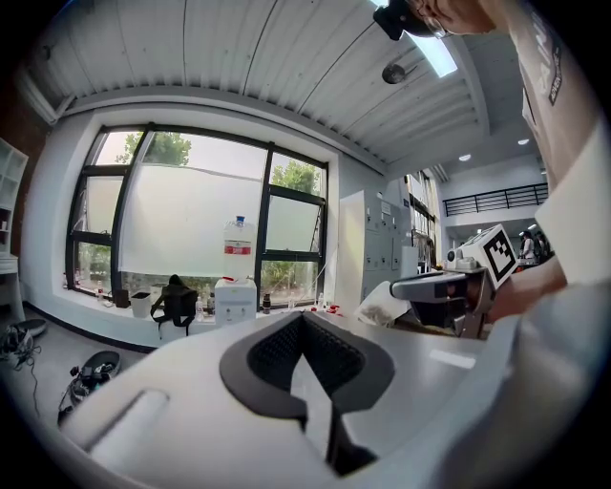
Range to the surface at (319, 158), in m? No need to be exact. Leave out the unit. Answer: 2.06
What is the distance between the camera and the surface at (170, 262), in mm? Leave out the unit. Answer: 1206
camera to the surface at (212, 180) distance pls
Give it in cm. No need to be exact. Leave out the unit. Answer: 144
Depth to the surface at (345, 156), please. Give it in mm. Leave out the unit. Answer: 2011
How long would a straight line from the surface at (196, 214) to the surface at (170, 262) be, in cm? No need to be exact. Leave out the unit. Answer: 59
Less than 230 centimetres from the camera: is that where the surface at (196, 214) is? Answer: Yes.
